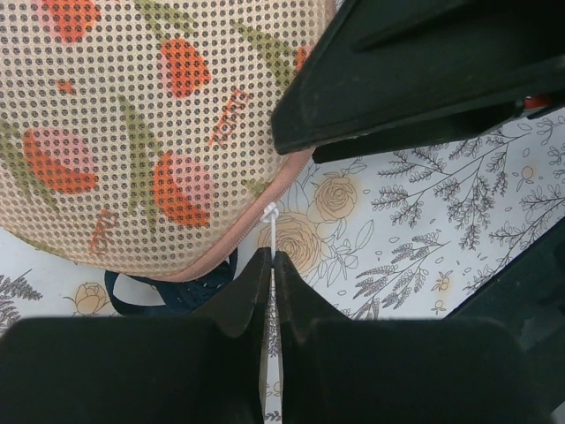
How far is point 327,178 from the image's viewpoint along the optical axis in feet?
0.687

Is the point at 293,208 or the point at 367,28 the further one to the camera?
the point at 293,208

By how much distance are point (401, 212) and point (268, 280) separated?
14.2 centimetres

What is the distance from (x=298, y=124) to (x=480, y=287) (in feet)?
0.676

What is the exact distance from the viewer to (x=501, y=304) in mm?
243

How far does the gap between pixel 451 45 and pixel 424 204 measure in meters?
0.152

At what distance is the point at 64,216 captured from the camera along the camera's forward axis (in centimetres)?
13.1

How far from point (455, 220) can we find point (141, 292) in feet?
0.666

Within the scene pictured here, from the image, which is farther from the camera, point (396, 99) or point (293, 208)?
point (293, 208)

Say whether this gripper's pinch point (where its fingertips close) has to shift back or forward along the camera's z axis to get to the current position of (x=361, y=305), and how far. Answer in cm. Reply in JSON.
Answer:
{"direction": "forward", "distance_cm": 7.4}

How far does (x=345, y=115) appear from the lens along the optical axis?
0.098 meters

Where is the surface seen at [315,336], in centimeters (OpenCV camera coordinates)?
(0.4, 1.2, 3.4)

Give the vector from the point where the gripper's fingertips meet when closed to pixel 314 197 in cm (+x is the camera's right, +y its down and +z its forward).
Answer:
(2.5, -2.9, 6.0)

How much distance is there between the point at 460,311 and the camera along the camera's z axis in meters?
0.237

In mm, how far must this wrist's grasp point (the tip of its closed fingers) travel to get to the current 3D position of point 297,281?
46

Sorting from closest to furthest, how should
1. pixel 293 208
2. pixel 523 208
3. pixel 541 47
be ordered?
1. pixel 541 47
2. pixel 293 208
3. pixel 523 208

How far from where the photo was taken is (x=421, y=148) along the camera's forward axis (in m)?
0.218

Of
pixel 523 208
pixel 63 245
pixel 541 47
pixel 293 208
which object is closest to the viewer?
pixel 541 47

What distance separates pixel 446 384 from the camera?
0.098 feet

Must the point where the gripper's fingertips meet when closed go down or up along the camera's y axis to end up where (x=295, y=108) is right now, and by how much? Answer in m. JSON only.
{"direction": "up", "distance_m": 0.050}

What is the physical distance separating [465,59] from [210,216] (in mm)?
92

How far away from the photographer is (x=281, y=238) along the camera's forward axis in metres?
0.208

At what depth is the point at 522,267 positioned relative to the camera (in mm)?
243

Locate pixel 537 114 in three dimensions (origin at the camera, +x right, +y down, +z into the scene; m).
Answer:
(0.099, -0.038, 0.129)

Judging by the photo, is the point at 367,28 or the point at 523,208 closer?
the point at 367,28

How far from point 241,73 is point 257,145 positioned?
25 mm

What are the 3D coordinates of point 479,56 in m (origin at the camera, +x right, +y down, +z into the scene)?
(0.049, -0.038, 0.082)
